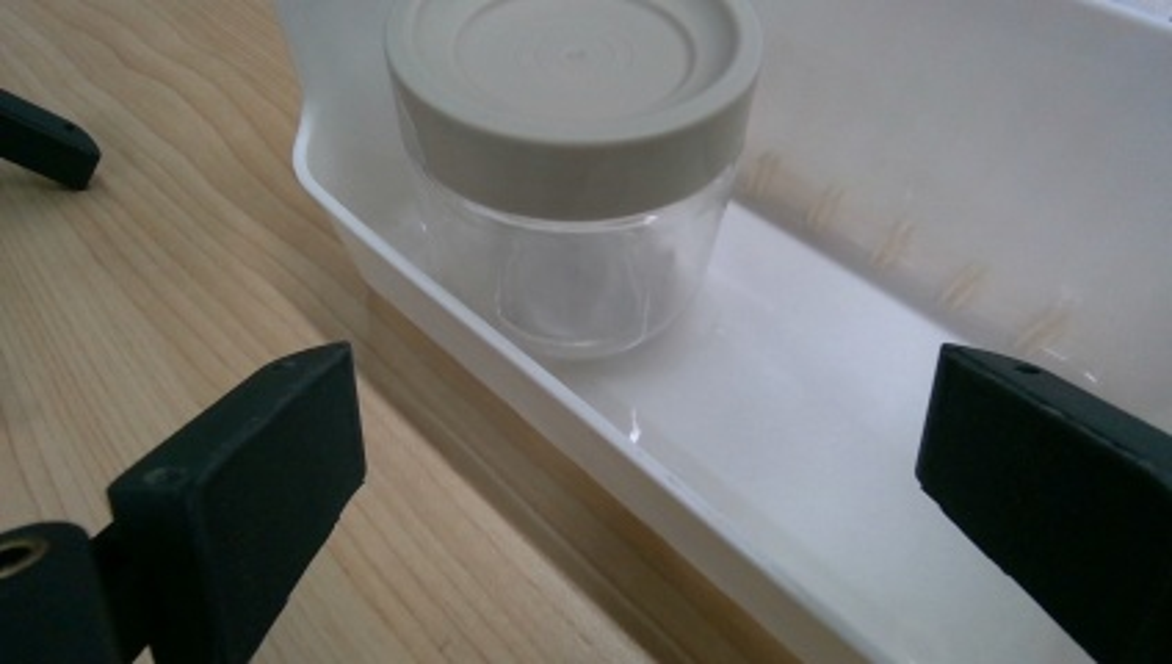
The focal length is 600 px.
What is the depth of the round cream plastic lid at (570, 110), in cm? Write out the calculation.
True size ≈ 6.7 cm
Edge pixels: (399, 110), (747, 110)
Size in pixels = 747 - 399 = 348 px
Depth = focal length * true size / size in pixels = 600 * 6.7 / 348 = 11.6 cm
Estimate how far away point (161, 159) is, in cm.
22.7
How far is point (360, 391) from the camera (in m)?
0.175
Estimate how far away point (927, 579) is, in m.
0.150
